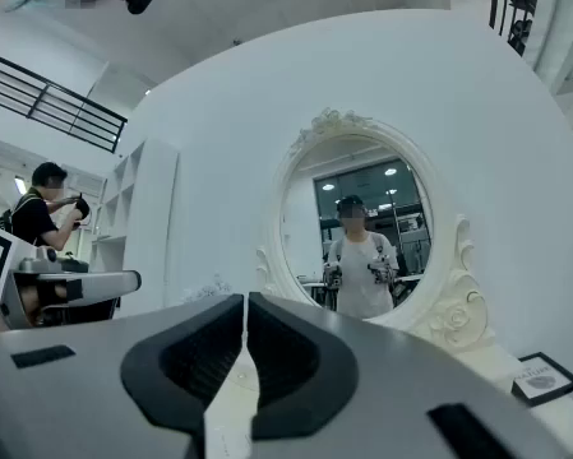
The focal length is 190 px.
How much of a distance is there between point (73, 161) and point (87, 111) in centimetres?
113.9

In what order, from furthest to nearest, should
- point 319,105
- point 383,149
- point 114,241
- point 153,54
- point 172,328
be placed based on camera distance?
point 153,54 > point 114,241 > point 319,105 > point 383,149 > point 172,328

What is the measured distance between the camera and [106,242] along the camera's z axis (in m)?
1.036

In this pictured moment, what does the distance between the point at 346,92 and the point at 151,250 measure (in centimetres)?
119.0

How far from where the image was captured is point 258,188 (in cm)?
74.2

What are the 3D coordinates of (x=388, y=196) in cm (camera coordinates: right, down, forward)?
(30.1, -8.8, 54.3)

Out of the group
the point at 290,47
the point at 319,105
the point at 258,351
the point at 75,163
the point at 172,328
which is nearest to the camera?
the point at 172,328

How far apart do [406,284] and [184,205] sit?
40.60 inches

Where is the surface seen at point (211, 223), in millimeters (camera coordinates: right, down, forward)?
(-340, -21, 832)

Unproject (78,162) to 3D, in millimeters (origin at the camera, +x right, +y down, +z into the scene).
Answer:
(-2768, -817, 1581)

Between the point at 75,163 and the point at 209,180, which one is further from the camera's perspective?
the point at 75,163

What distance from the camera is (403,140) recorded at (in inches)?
19.15

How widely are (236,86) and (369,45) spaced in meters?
0.768

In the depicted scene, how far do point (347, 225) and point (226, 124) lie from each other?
81.7 cm

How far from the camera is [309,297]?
1.968ft

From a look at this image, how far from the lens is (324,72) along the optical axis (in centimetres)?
67.2

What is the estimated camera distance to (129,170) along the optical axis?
954 millimetres

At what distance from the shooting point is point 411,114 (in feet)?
1.648

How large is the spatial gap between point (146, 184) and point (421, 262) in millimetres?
1273

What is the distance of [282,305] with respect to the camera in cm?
10.0

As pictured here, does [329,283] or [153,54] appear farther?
[153,54]

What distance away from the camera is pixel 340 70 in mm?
637

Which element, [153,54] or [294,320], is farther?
[153,54]
